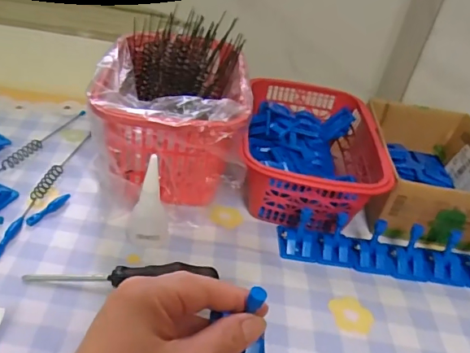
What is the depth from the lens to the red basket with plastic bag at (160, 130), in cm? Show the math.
Opposite edges: (129, 36), (129, 202)
True size across the line of sight ≈ 18.8 cm
Size in pixels = 202 − 36 = 166 px
Focal length ≈ 460 px
Depth = focal length × true size / size in pixels = 460 × 18.8 / 166 = 52.1 cm
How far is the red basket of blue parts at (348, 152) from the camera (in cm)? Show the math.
Opposite edges: (243, 160), (391, 160)
True size across the line of sight ≈ 16.7 cm
Size in pixels = 391 − 243 = 148 px
Depth = focal length × true size / size in pixels = 460 × 16.7 / 148 = 51.9 cm
